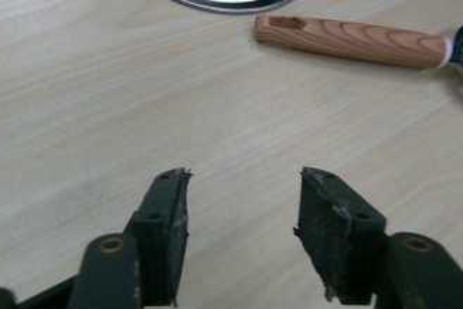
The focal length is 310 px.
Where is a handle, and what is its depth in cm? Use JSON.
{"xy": [353, 40], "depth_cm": 19.1}
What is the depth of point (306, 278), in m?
0.150
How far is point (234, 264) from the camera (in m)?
0.146
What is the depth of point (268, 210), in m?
0.158
